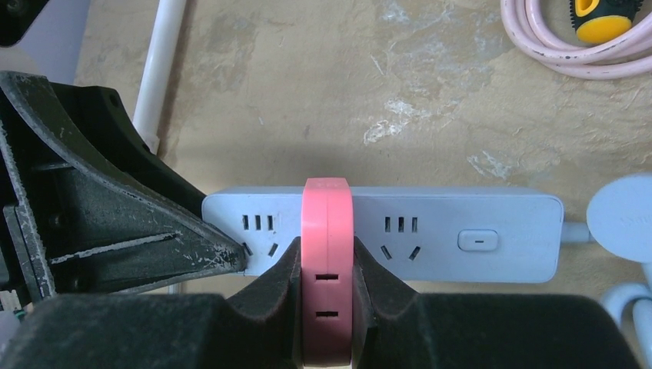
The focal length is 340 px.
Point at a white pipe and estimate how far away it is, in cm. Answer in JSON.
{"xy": [158, 69], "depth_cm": 35.6}
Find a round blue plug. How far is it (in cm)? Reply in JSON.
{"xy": [623, 215], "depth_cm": 13.1}
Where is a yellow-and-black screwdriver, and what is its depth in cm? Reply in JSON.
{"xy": [596, 19], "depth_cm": 15.7}
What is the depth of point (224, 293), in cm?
29.5
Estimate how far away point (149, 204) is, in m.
0.15
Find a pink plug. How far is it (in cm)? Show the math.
Position in the image: (327, 204)
Endpoints: (301, 272), (352, 272)
Apparent size = 352 - 301 = 51 px
Physical size ≈ 1.6 cm
Distance from the camera = focal length × physical size / apparent size = 340 × 1.6 / 51 = 10.7 cm
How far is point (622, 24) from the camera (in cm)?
15.4
